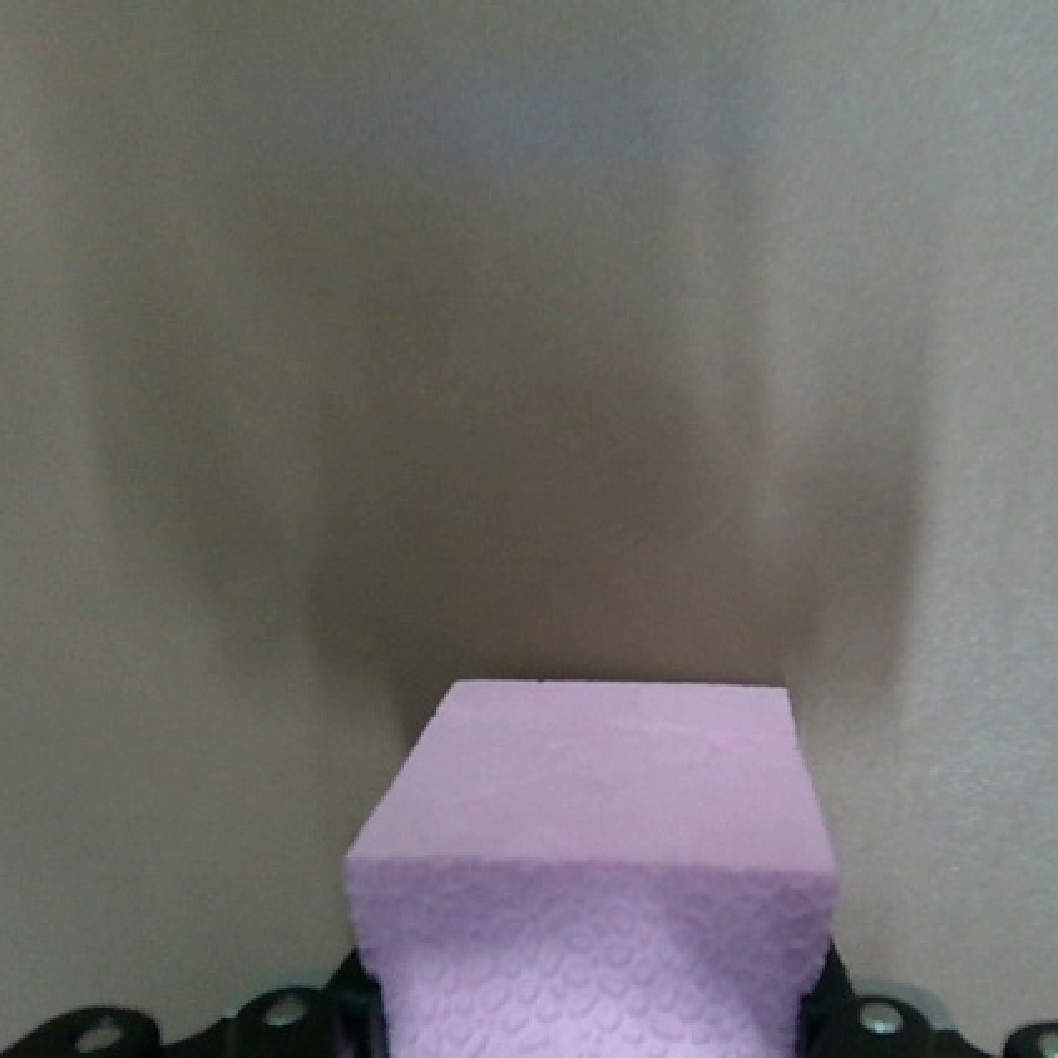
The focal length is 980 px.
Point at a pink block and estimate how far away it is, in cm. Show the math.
Pixel: (592, 868)
Opposite edges: (357, 932), (828, 932)
Apparent size = 828 - 357 = 471 px
True size ≈ 5.8 cm
Depth = focal length * true size / apparent size = 980 * 5.8 / 471 = 12.1 cm
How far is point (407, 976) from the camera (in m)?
0.120
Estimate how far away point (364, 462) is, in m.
0.171
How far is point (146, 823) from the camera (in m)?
0.197
